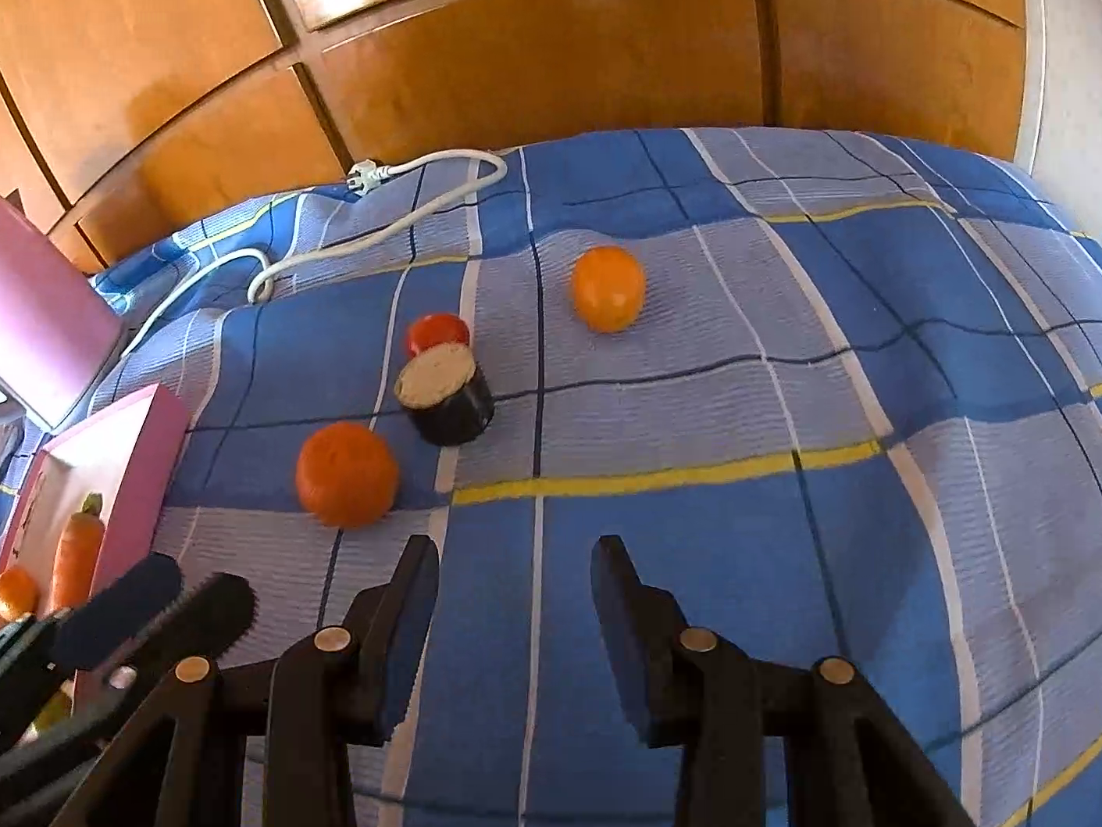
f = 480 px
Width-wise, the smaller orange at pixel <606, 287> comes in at 3.3 cm.
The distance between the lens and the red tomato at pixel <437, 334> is 20.1 cm.
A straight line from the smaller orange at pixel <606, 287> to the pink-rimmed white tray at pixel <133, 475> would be 24.2 cm long.
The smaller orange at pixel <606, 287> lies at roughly 19.0 cm from the camera.
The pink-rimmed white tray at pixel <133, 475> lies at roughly 18.4 cm from the camera.
